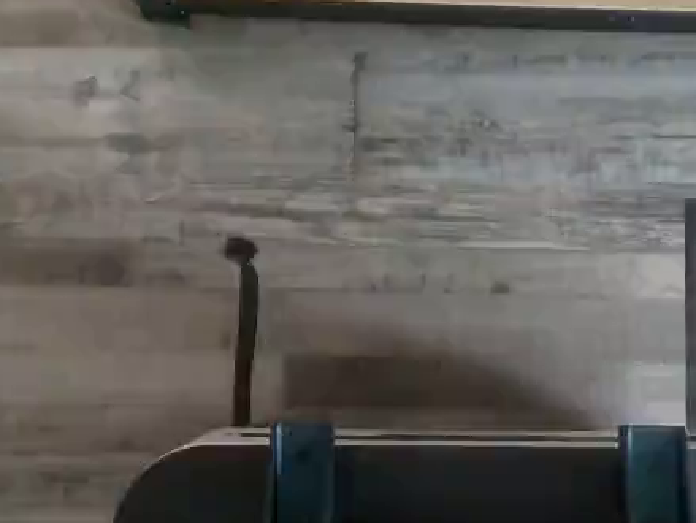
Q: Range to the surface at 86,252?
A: 102 centimetres.
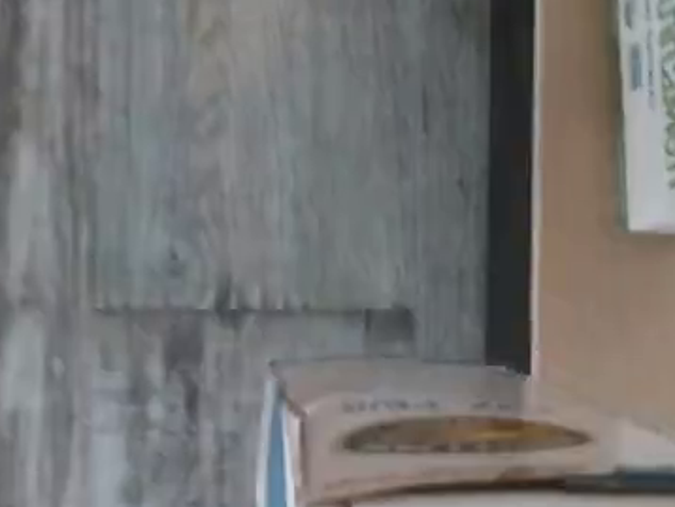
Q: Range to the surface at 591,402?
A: 39 centimetres.
